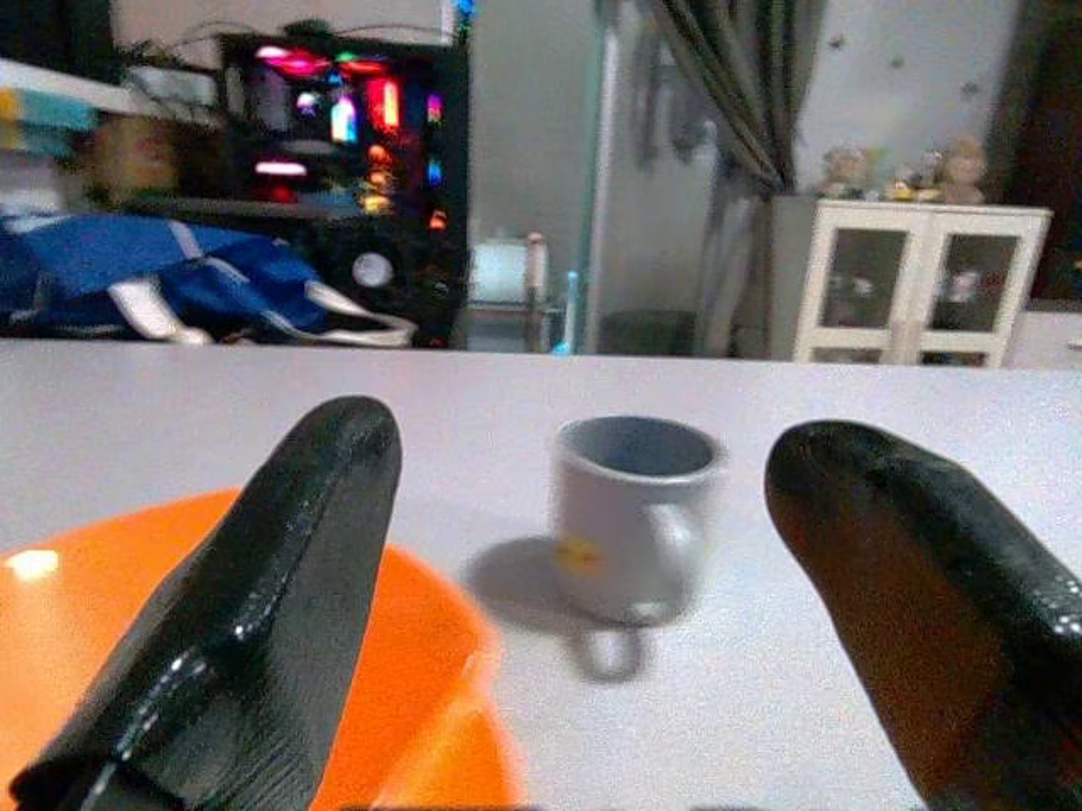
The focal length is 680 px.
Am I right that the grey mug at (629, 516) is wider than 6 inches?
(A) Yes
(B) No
B

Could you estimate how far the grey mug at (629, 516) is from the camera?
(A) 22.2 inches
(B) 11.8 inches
B

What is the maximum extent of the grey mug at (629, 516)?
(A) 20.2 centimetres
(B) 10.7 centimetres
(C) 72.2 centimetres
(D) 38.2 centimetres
B

